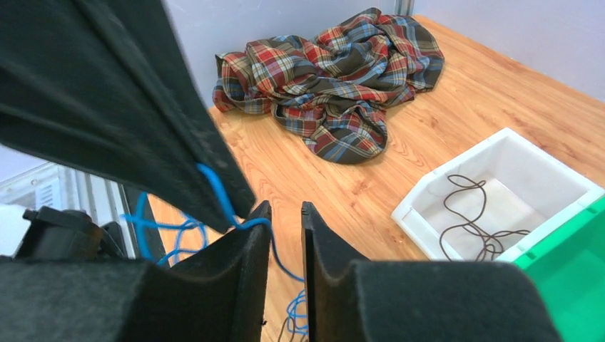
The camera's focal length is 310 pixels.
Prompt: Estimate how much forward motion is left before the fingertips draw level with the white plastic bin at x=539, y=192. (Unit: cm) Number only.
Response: 14.2

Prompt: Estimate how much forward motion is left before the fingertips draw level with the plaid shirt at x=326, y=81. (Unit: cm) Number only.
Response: 34.6

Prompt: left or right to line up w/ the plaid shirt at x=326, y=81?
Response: right

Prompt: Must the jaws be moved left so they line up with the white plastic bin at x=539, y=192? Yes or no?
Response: No

